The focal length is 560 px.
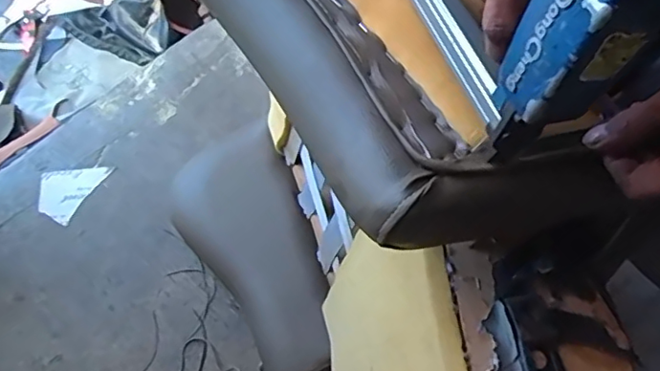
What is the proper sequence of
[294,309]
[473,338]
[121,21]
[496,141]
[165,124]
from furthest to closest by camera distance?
[121,21], [165,124], [294,309], [473,338], [496,141]

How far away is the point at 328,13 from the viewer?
395mm

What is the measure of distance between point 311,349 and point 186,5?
911 mm

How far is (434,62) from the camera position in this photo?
379mm

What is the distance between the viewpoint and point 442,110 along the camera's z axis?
1.205ft

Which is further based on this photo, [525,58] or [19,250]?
[19,250]

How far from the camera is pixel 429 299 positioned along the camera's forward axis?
0.467 metres

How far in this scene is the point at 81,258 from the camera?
1.043 metres

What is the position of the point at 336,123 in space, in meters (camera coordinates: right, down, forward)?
(0.004, -0.039, 0.357)

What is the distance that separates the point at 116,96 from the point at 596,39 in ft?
3.636

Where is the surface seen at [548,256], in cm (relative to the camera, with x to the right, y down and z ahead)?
(19.0, 6.2, 48.6)

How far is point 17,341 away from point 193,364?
1.030ft

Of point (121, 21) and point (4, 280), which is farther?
point (121, 21)

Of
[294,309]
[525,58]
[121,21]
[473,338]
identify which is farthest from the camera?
[121,21]

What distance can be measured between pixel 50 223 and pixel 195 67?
1.425 ft

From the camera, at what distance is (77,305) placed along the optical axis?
1.009 m

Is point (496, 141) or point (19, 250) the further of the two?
point (19, 250)

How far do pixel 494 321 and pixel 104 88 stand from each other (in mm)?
1118

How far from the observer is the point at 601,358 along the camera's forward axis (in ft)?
1.481

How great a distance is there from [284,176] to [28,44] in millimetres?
822

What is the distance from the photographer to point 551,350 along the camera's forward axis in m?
0.453

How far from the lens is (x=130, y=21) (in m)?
1.324

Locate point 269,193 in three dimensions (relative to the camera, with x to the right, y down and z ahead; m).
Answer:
(-0.107, 0.015, 0.985)
